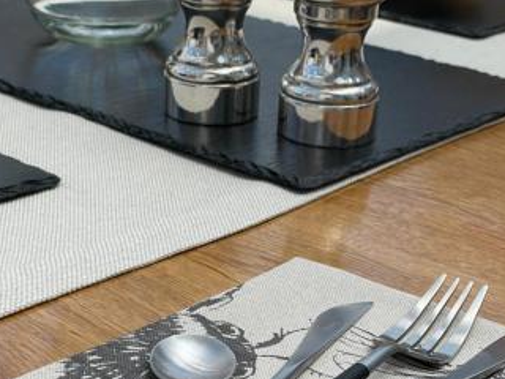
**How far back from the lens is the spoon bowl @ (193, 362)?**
Approx. 67.4 centimetres

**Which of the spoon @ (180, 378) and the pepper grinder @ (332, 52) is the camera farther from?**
The pepper grinder

